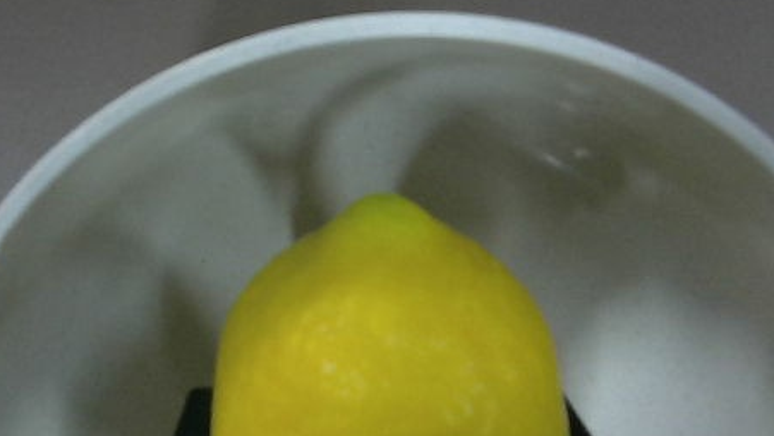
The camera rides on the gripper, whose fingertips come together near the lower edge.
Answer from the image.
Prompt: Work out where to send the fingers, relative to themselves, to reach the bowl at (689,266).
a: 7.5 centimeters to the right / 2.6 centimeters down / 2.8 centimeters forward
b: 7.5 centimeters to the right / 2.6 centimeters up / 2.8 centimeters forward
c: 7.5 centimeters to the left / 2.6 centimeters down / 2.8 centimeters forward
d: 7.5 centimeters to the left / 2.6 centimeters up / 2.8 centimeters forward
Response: b

